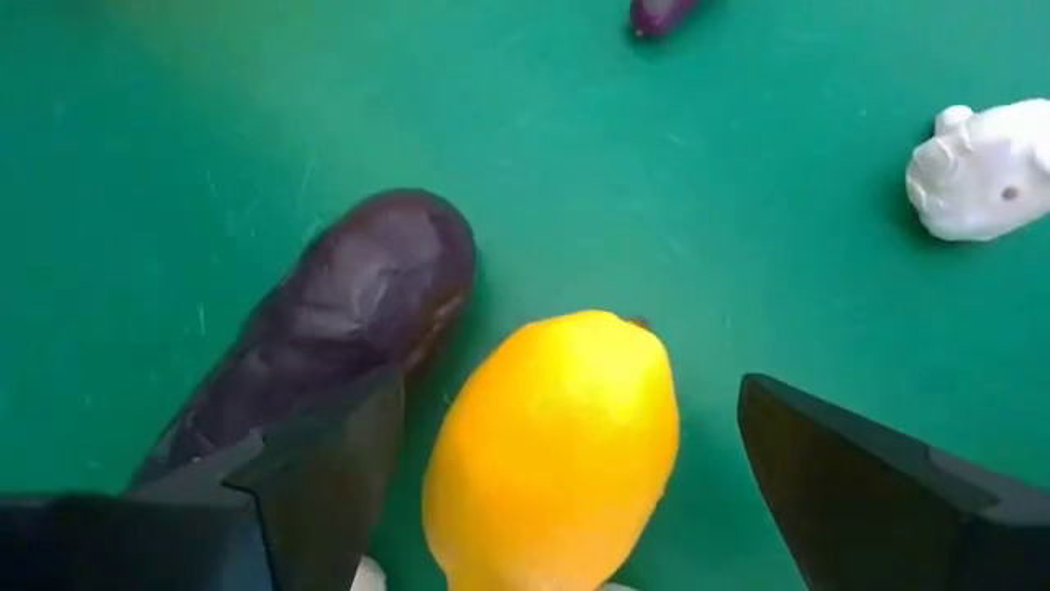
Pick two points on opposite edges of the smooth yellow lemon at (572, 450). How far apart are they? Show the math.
Physical size ~ 4.9 cm
Endpoints: (433, 450), (678, 450)
Size in the image = 678 - 433 = 245 px
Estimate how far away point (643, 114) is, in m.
0.157
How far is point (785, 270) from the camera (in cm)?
14.6
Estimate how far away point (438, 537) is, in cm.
10.5
